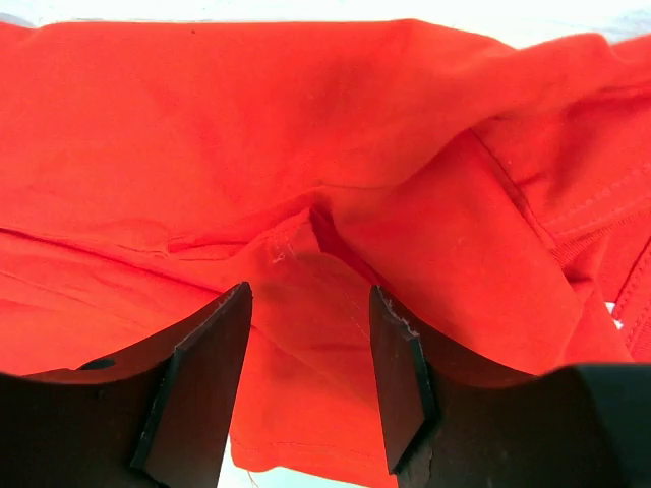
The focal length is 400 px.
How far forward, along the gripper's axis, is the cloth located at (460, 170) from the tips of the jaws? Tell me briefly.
About 3.3 centimeters, forward only.

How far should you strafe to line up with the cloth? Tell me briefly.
5.5 centimeters right, roughly.

